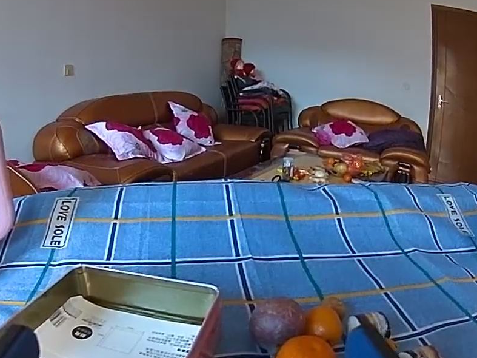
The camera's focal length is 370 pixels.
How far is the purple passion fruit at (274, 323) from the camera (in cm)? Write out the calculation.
True size: about 4.6 cm
Endpoints: (248, 323), (305, 323)
Size in pixels = 305 - 248 = 57 px
Distance = focal length * true size / size in pixels = 370 * 4.6 / 57 = 29.9 cm
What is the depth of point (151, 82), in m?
3.413
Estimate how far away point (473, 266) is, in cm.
40.9
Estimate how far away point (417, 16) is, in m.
3.120
